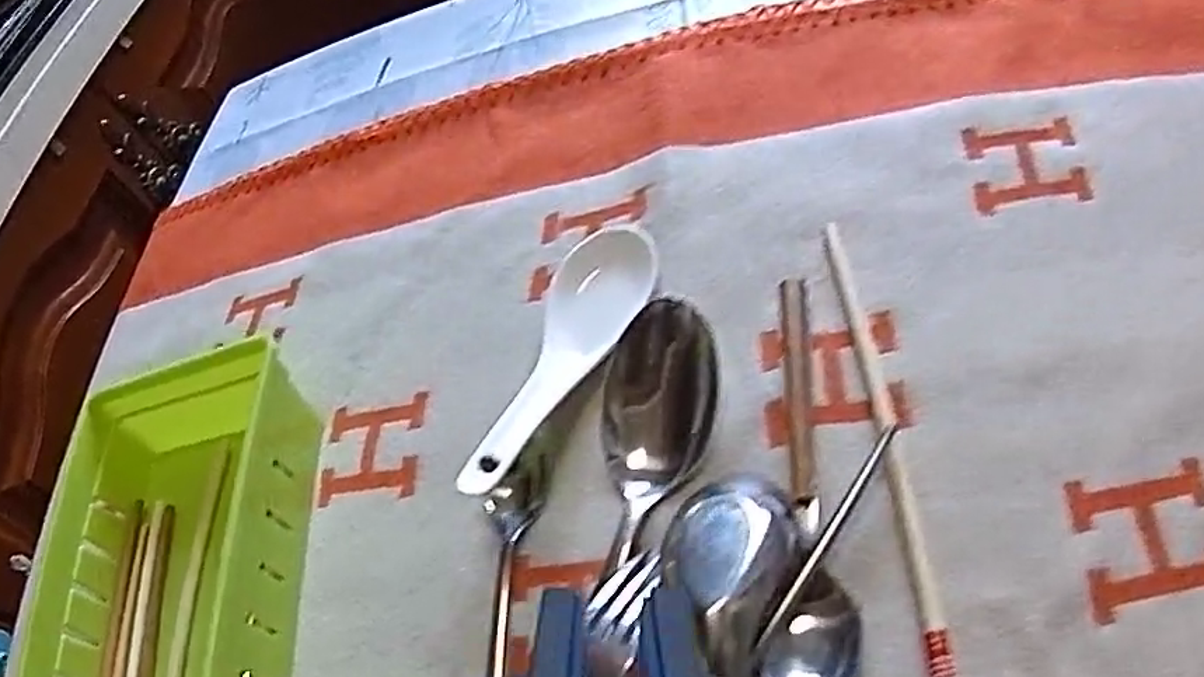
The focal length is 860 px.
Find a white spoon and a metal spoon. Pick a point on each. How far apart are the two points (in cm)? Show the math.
White spoon: at (607, 275), depth ≈ 32.3 cm
Metal spoon: at (662, 376), depth ≈ 26.9 cm
Gap across the image ≈ 4.3 cm
Depth gap = 32.3 - 26.9 = 5.4 cm
Total distance = √(gap across the image² + depth gap²) = √(4.3² + 5.4²) = 6.9 cm
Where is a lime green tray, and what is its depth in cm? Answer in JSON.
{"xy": [149, 439], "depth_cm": 35.8}
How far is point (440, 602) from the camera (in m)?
0.28
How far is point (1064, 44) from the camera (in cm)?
31.0
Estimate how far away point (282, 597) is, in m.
0.28
